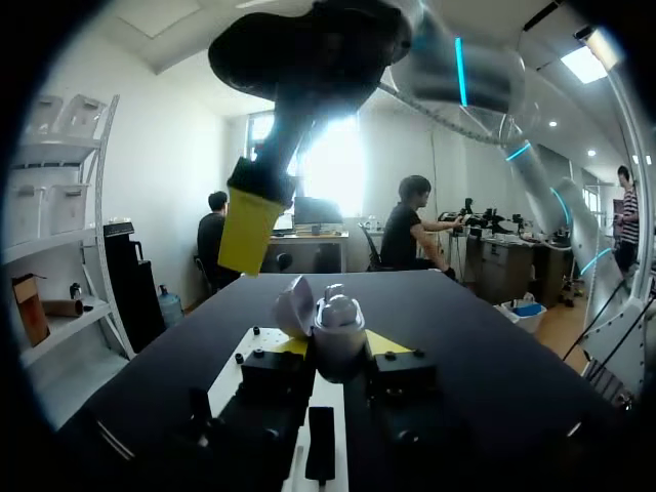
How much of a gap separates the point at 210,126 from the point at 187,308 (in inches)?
92.30

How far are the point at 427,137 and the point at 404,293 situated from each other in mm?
2889

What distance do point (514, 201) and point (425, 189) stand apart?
8.096 ft

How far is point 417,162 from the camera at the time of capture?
2.640 metres

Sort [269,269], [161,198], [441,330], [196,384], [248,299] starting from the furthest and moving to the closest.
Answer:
[269,269], [161,198], [248,299], [441,330], [196,384]

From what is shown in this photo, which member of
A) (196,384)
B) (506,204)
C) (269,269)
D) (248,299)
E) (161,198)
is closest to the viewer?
(196,384)

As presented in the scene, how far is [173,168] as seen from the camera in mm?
1684

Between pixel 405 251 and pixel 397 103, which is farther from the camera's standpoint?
pixel 397 103

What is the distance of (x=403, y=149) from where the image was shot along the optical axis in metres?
2.625

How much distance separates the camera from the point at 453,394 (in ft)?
0.587

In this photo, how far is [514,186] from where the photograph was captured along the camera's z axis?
2.462 metres

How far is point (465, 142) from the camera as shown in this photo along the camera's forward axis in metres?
2.473

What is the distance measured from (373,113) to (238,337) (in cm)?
312.1

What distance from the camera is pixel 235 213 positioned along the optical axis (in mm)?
86

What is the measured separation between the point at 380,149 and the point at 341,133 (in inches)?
22.47

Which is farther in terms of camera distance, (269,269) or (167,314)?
(269,269)

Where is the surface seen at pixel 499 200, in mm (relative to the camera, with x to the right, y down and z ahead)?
(2468, -769, 2547)

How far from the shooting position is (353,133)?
103.60 inches

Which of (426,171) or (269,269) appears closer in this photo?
(269,269)

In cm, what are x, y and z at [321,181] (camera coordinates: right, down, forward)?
(-21.9, -91.9, 277.7)

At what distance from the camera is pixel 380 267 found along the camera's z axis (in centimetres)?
144.8

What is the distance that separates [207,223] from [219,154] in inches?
56.24

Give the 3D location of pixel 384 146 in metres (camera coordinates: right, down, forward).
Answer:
(0.639, -1.421, 2.638)
